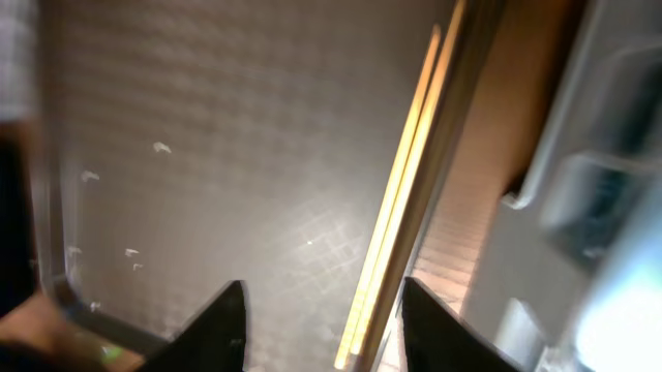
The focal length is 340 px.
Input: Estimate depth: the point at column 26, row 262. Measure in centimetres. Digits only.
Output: 30.7
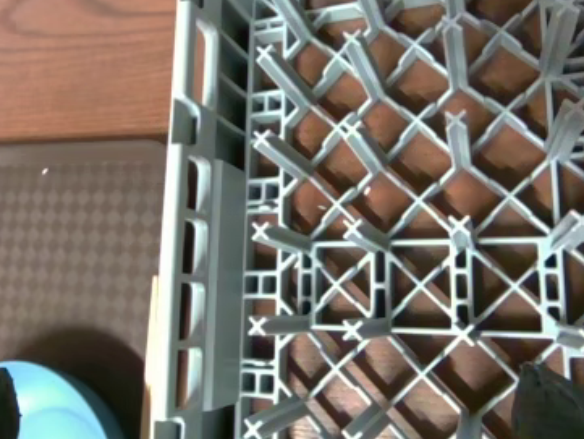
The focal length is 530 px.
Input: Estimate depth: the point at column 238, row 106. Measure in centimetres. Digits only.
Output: 39.2
